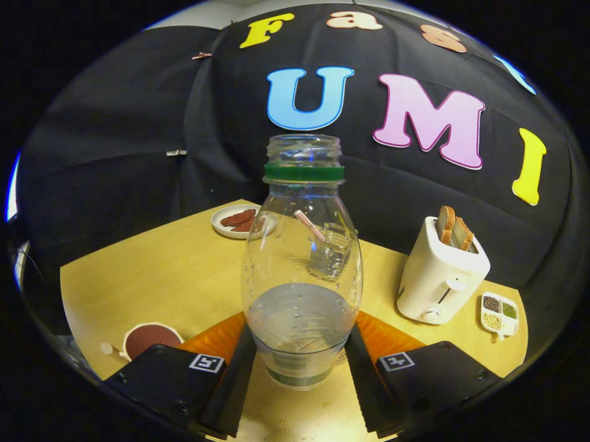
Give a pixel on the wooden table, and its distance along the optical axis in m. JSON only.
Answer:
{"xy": [161, 276], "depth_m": 0.340}

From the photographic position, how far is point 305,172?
0.252 feet

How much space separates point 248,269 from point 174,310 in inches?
11.65

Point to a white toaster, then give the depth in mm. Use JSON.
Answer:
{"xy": [441, 279], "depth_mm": 214}

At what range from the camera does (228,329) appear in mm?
102

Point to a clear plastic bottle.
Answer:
(302,264)

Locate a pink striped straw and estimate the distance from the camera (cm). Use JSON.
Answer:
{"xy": [309, 225], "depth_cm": 7.9}

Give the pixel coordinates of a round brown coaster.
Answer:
(149,339)

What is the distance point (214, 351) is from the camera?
0.253ft

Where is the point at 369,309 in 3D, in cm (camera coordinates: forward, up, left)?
(29.3, -17.1, -12.4)

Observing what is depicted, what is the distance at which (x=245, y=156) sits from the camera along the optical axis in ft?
2.593

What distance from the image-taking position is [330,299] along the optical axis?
0.082 metres

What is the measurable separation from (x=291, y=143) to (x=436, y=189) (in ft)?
1.814

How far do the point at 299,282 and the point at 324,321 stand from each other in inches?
1.09

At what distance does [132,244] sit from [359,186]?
27.30 inches

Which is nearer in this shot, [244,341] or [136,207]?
[244,341]

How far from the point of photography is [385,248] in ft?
1.628

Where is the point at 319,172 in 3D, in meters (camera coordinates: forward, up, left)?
(0.077, 0.022, -0.010)

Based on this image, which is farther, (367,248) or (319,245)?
(367,248)

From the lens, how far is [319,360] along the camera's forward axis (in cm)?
8.8

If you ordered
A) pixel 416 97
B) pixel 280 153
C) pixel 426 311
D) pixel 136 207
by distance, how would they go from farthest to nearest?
pixel 136 207, pixel 416 97, pixel 426 311, pixel 280 153

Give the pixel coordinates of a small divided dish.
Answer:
(499,314)

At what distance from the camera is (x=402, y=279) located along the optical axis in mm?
345
